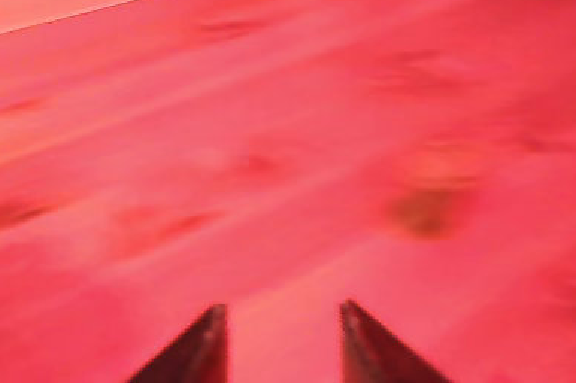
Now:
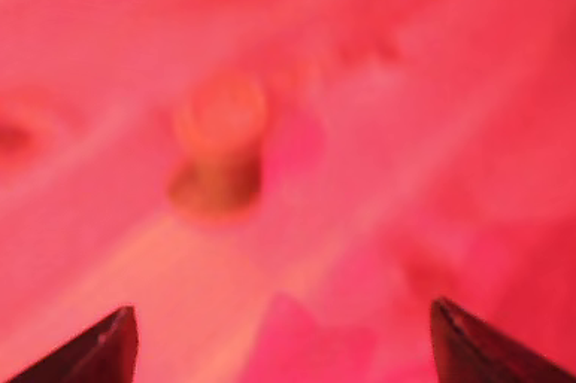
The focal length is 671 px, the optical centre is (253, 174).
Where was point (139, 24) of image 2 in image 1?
[354, 102]
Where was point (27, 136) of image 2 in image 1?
[275, 165]
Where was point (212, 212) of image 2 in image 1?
[418, 234]
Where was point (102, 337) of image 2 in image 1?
on the gripper
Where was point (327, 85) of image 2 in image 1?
[504, 163]
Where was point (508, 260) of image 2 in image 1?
out of view
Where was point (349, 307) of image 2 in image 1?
[526, 312]
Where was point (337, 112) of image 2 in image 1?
[513, 182]
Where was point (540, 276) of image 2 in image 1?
out of view
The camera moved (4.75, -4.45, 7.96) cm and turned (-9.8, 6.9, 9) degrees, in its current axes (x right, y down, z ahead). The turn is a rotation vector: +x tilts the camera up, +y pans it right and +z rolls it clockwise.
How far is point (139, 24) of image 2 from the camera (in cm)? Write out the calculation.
Same point in image 1: (354, 102)
Lens distortion: small
Without the rotation = (354, 102) rotated by (9.8, -6.9, -9) degrees = (253, -25)
Shift in x = 253 - 139 = 114 px
Pixels from centre = 253 - 253 = 0 px
Depth = (focal length * move right - pixels from centre * move ahead) / shift = (671 * 4.75 - 0 * 7.96) / 114 = (3187.25 - 0) / 114 = 3187.25 / 114 = 28.0 cm
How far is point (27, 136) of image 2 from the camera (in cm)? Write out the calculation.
Same point in image 1: (275, 165)
Lens distortion: small
Without the rotation = (275, 165) rotated by (9.8, -6.9, -9) degrees = (183, 52)
Shift in x = 183 - 27 = 156 px
Pixels from centre = 183 - 253 = -70 px
Depth = (focal length * move right - pixels from centre * move ahead) / shift = (671 * 4.75 - (-70) * 7.96) / 156 = (3187.25 - (-557.2)) / 156 = 3744.45 / 156 = 24.0 cm
